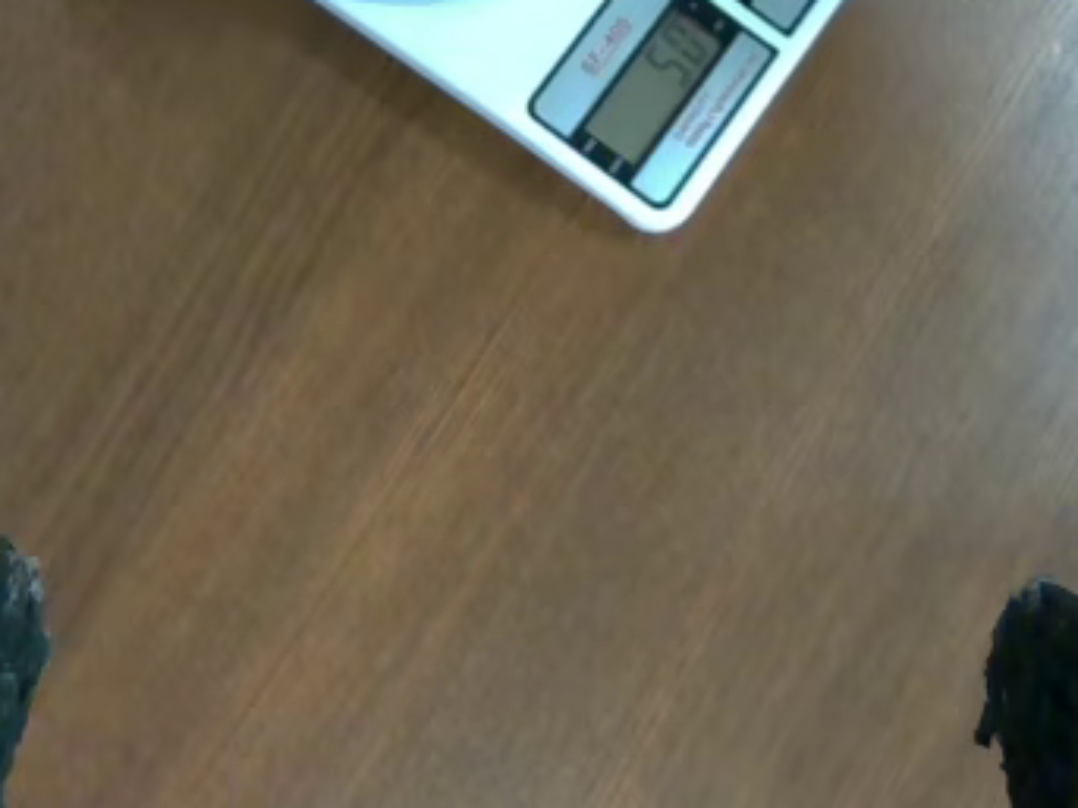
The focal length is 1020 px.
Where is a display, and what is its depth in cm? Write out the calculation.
Location: (674, 61)
Edges: (610, 145), (700, 24)
Apparent size = sqrt((700 - 610)^2 + (145 - 24)^2) = 151 px
Actual size: about 5.1 cm
Distance = focal length * actual size / apparent size = 1020 * 5.1 / 151 = 34.5 cm
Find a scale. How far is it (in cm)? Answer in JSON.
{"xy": [611, 1], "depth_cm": 33.1}
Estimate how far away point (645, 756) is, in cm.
30.8
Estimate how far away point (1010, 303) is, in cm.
33.4
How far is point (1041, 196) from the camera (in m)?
0.34
